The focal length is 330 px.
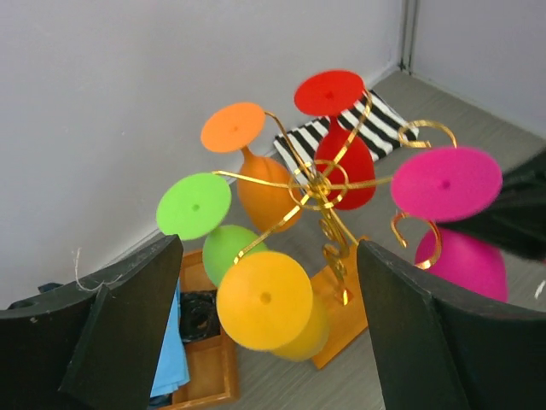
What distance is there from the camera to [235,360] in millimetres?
548

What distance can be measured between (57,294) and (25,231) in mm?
654

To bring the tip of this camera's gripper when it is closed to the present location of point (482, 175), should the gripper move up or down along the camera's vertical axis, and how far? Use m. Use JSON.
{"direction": "up", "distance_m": 0.039}

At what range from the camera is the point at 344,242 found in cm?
36.4

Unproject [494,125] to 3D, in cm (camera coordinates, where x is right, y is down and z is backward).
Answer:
(47.1, -17.3, -70.3)

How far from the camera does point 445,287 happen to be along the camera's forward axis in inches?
3.57

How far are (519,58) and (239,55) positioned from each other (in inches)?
21.81

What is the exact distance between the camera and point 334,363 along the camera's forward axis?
516 mm

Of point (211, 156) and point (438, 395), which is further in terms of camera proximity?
point (211, 156)

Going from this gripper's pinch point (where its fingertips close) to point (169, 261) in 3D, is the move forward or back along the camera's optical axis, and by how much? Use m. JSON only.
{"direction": "back", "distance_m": 0.018}

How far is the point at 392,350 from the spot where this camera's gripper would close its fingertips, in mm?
67

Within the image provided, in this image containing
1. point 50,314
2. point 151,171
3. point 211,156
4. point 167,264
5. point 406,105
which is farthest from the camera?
point 406,105

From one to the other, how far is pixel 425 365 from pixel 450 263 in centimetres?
22.8

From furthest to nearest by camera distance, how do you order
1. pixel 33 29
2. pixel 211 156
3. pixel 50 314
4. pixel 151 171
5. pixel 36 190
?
pixel 211 156
pixel 151 171
pixel 36 190
pixel 33 29
pixel 50 314

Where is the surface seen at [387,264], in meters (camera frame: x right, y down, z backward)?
(0.038, 0.019, -0.110)

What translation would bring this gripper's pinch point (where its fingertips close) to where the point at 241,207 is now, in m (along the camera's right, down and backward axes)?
(-0.066, -0.013, -0.581)

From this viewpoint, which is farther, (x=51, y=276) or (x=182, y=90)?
(x=51, y=276)

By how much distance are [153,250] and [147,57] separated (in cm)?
52.2

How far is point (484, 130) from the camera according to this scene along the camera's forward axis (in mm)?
701

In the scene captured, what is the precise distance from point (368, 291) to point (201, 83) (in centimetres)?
58.5

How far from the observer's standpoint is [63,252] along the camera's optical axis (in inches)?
26.43

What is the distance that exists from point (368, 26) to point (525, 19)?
30.0 centimetres

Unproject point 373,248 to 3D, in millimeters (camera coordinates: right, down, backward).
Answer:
(38, 16, -127)

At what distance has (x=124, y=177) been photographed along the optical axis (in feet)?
2.13

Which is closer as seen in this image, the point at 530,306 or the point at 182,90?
the point at 530,306

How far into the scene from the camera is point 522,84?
67.7cm

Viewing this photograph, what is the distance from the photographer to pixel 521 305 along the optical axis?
501mm
